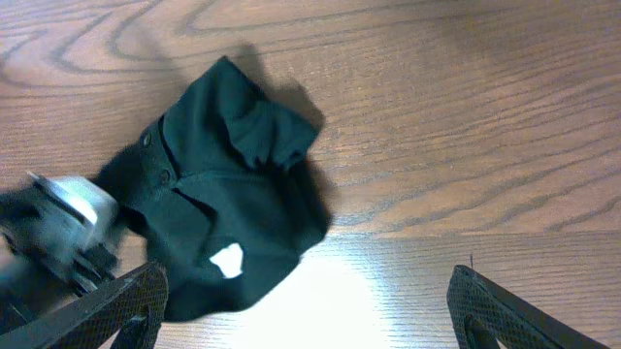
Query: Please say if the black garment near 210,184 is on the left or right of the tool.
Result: left
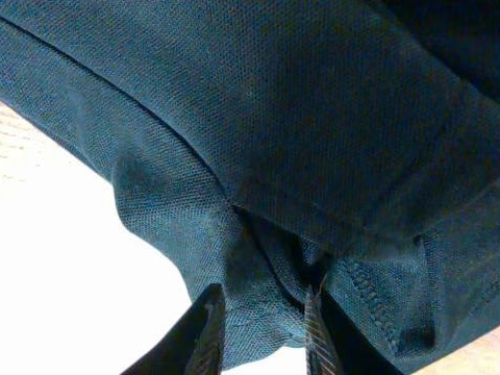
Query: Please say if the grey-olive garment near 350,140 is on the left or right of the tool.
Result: right
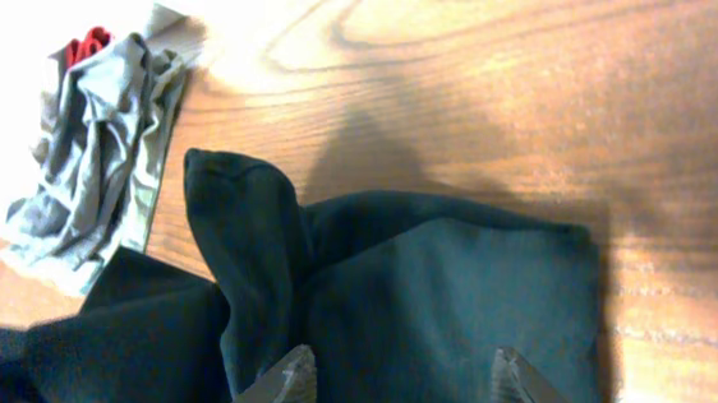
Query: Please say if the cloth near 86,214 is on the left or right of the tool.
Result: left
